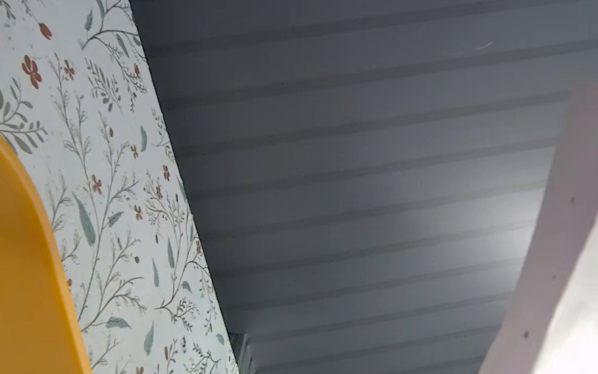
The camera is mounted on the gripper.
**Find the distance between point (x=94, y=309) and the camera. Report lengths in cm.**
33.3 cm

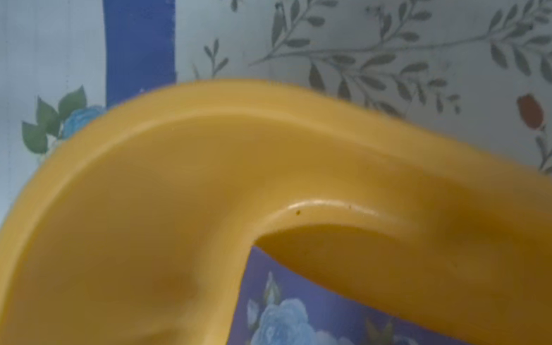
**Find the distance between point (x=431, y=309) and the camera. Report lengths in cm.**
12.1 cm

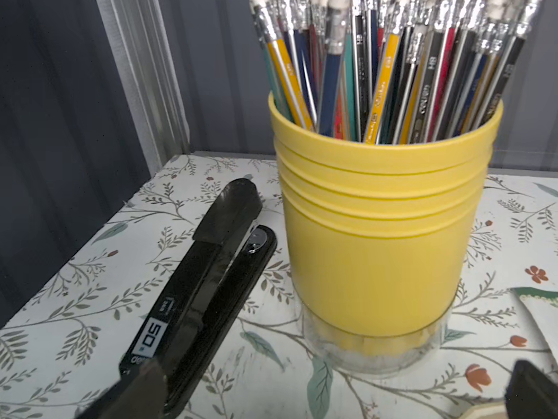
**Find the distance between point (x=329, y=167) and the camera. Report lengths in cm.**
14.2 cm

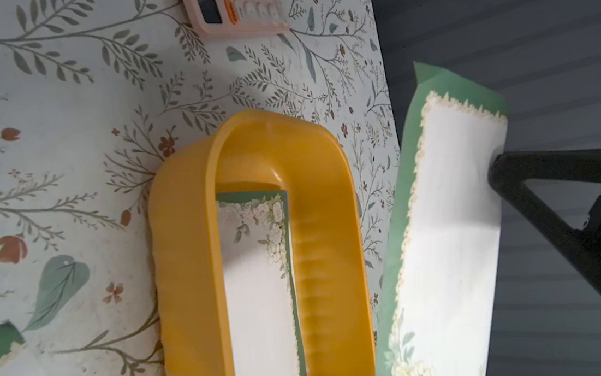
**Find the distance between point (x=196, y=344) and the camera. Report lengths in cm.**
18.6 cm

